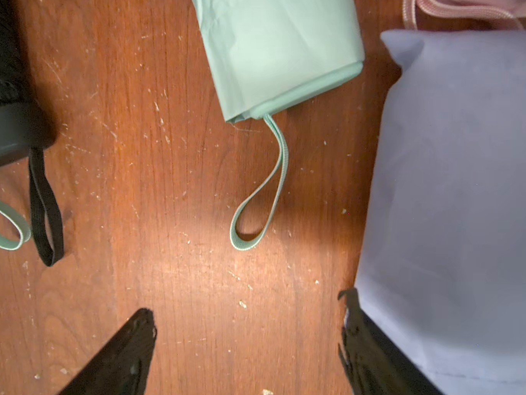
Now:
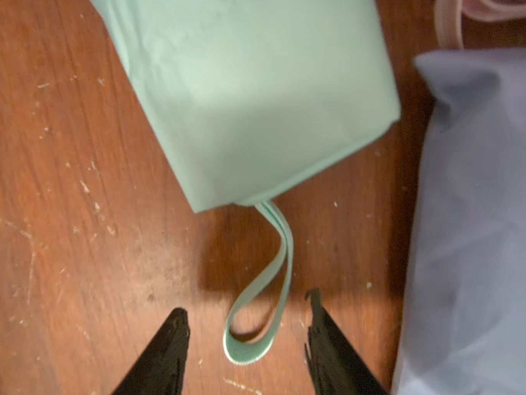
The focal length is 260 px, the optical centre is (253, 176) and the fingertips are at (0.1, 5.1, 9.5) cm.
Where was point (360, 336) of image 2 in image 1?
[333, 253]
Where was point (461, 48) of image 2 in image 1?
[414, 30]
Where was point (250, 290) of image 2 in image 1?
[253, 195]
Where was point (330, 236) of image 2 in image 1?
[319, 167]
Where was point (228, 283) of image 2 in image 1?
[239, 191]
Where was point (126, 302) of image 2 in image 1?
[168, 194]
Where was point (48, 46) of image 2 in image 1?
[152, 13]
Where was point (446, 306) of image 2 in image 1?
[385, 205]
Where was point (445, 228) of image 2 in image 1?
[390, 148]
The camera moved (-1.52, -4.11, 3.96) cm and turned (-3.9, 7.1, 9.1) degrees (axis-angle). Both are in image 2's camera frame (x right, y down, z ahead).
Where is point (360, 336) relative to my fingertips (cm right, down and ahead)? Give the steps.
In image 1: (333, 253)
Lens distortion: small
Without the rotation = (333, 253) rotated by (3.9, -7.1, -9.1) degrees = (307, 222)
Shift in y = 222 - 336 = -114 px
Pixels from centre = 222 - 176 = 46 px
Depth = (focal length · move down - pixels from centre · move ahead) / shift = (260 · (-4.11) - 46 · 3.96) / (-114) = (-1068.6 - 182.16) / (-114) = -1250.76 / (-114) = 11.0 cm
Right of the camera ≈ 4.5 cm
Down from the camera ≈ 6.3 cm
From the fingertips = (right, down, depth) - fingertips = (4.5, 6.3, 11.0) - (0.1, 5.1, 9.5) = (4.4, 1.2, 1.5) cm
Is that point where the fingertips would close? maybe
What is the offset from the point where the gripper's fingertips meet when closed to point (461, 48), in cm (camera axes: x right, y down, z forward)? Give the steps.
In image 1: (414, 30)
Lens distortion: small
Without the rotation = (414, 30) rotated by (3.9, -7.1, -9.1) degrees = (353, -5)
Shift in x = 353 - 461 = -108 px
Pixels from centre = 353 - 253 = 100 px
Depth = (focal length · move right - pixels from centre · move ahead) / shift = (260 · (-1.52) - 100 · 3.96) / (-108) = (-395.2 - 396) / (-108) = -791.2 / (-108) = 7.3 cm
Right of the camera ≈ 5.9 cm
Down from the camera ≈ -3.4 cm
From the fingertips = (right, down, depth) - fingertips = (5.9, -3.4, 7.3) - (0.1, 5.1, 9.5) = (5.8, -8.5, -2.2) cm
Is that point where the fingertips would close? no
